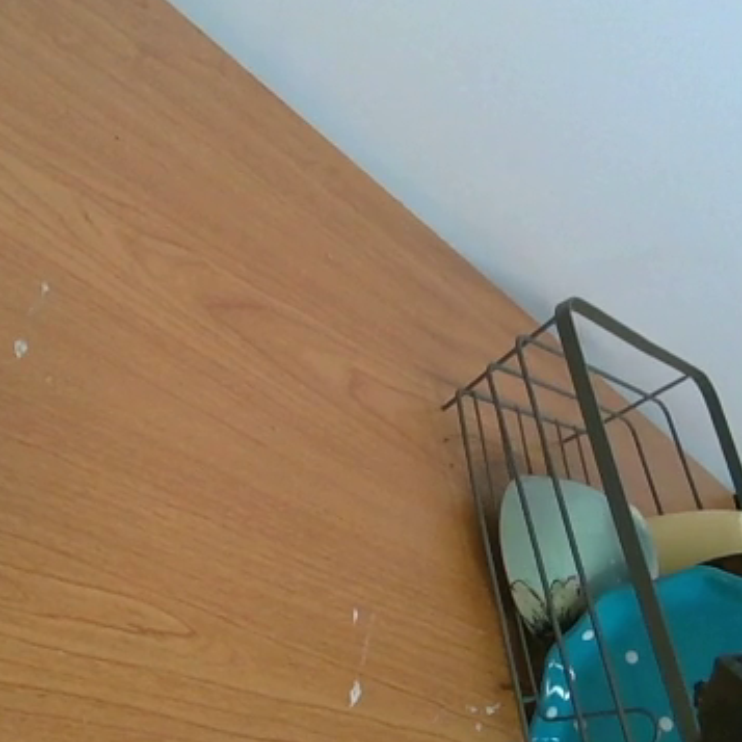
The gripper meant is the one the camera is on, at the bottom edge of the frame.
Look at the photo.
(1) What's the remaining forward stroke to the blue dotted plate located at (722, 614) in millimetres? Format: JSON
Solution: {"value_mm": 276}
